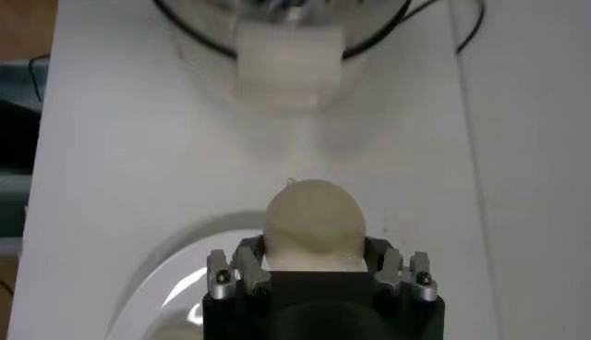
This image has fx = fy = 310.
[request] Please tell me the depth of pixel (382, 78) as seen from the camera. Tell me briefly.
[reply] Pixel (382, 78) is at a depth of 0.474 meters.
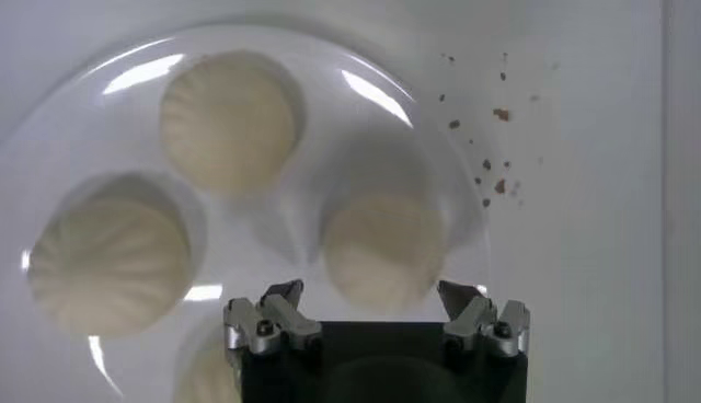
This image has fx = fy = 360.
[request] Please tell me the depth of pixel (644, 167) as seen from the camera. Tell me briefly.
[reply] Pixel (644, 167) is at a depth of 0.316 meters.
